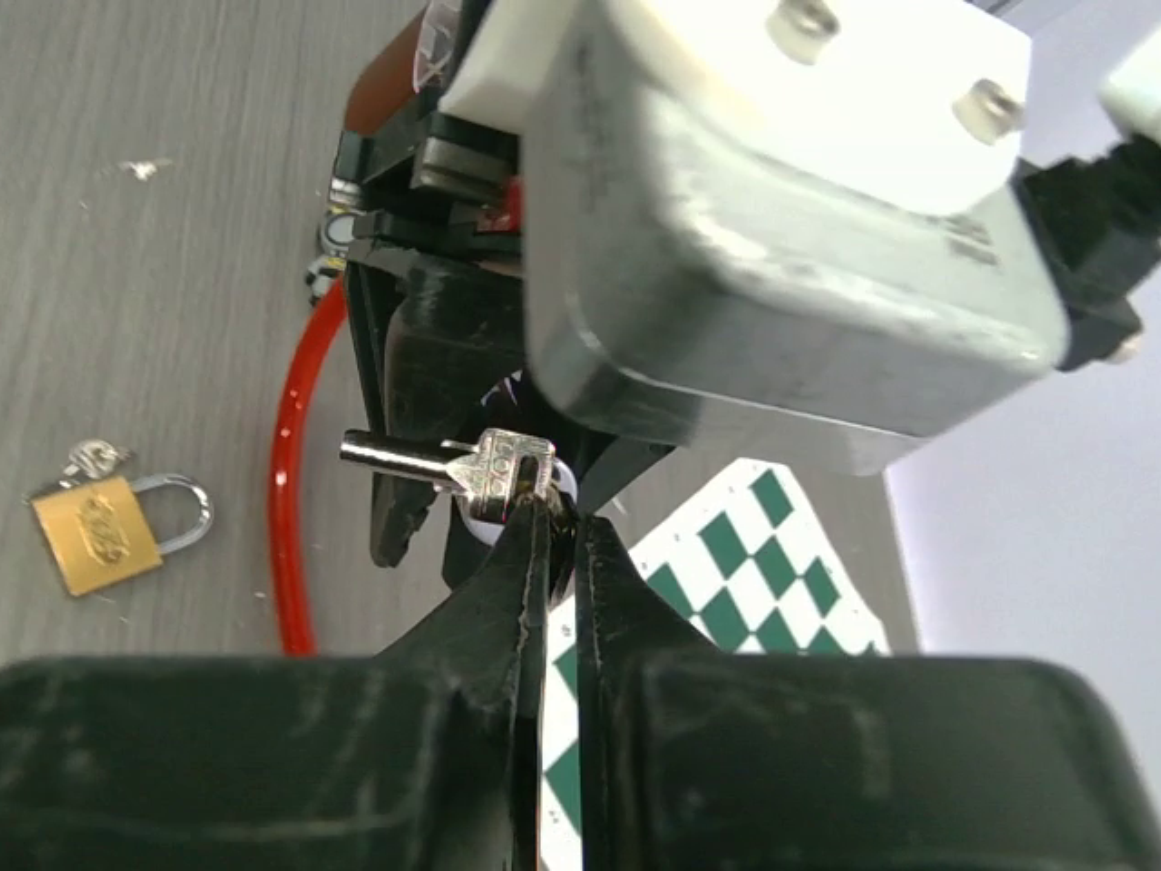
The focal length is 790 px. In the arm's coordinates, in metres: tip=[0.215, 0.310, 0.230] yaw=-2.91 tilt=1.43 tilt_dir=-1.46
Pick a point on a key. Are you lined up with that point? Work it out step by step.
Key: at (507, 469)
Going straight down, the gripper lands at: (198, 690)
Gap right in the picture ≈ -0.008 m, after correcting for the viewing angle (in raw pixels, the point is right of the landing spot)
Gap up in the picture ≈ 0.012 m
Picture right, in the arm's axes = (cos(yaw), sin(yaw)) = (cos(-2.91), sin(-2.91)) = (-0.973, -0.230)
Picture up, in the arm's axes = (-sin(yaw), cos(yaw)) = (0.230, -0.973)
Move = gap right · picture right + gap up · picture up = -0.008 · (-0.973, -0.230) + 0.012 · (0.230, -0.973) = (0.011, -0.010) m
Target = tip + move = (0.215, 0.310) + (0.011, -0.010) = (0.226, 0.300) m
Distance to move = √(0.011² + (-0.010)²) = 0.015 m
Lined up (within 0.02 m)? 0.015 < 0.02, so yes
